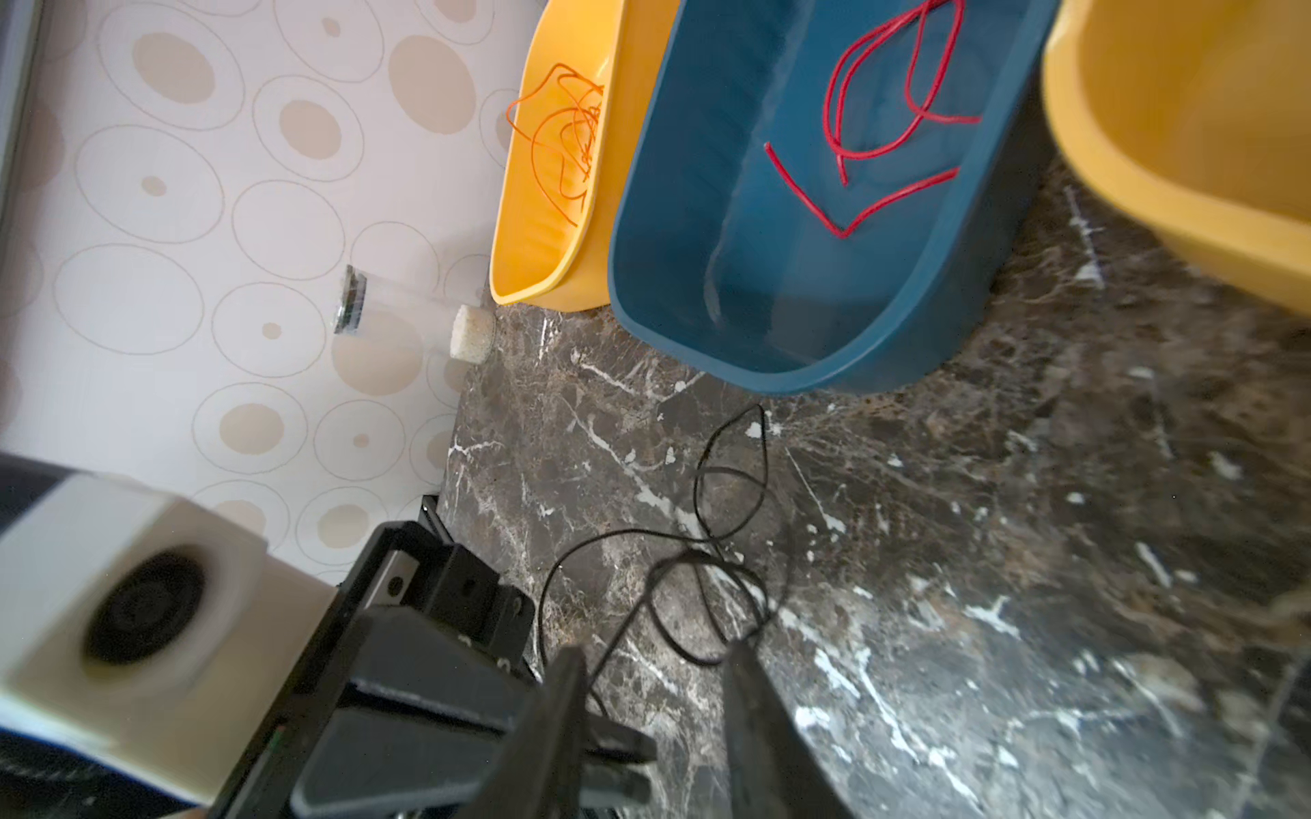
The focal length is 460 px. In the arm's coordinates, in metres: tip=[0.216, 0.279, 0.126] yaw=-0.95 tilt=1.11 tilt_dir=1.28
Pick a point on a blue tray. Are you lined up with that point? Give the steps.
Blue tray: at (785, 308)
Where the gripper would land, going straight down: (897, 623)
Offset right in the picture ≈ -0.027 m
Offset up in the picture ≈ 0.127 m
Picture right, in the arm's axes = (cos(yaw), sin(yaw)) = (cos(-0.95), sin(-0.95)) = (0.582, -0.813)
Picture up, in the arm's axes = (-sin(yaw), cos(yaw)) = (0.813, 0.582)
Move = offset right * picture right + offset up * picture up = -0.027 * (0.582, -0.813) + 0.127 * (0.813, 0.582) = (0.088, 0.096) m
Target = tip + move = (0.216, 0.279) + (0.088, 0.096) = (0.304, 0.375) m
Length of the move = sqrt(0.088^2 + 0.096^2) = 0.130 m
Lined up (within 0.02 m)? 0.130 >= 0.02, so no
